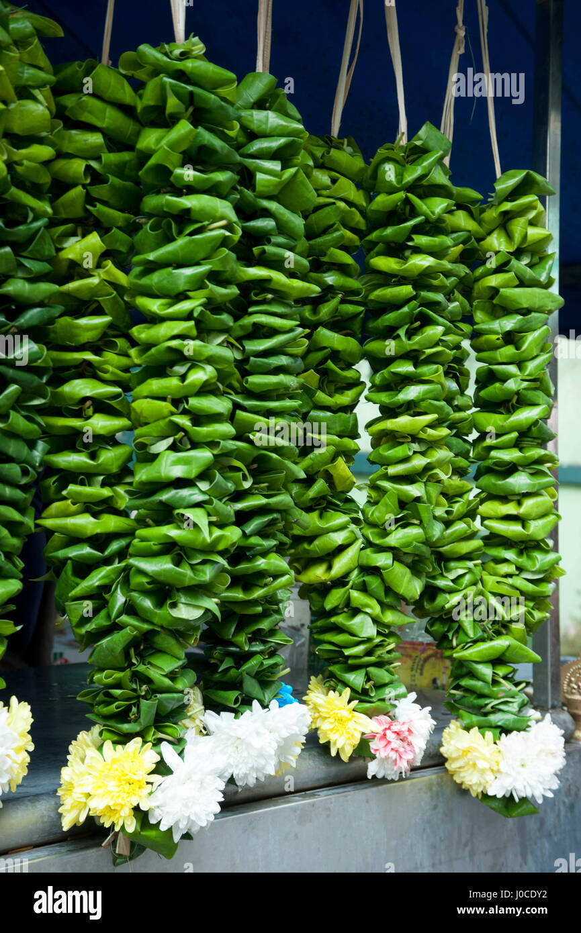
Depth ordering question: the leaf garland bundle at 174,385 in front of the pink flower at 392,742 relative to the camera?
yes
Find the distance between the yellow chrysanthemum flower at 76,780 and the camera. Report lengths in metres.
0.819 metres
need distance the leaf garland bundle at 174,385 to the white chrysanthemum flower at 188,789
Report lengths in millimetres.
273 millimetres
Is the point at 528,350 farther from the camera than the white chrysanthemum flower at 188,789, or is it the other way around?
the point at 528,350
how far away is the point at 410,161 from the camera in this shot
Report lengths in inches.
40.5 inches
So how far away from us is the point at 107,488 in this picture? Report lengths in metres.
0.851 metres
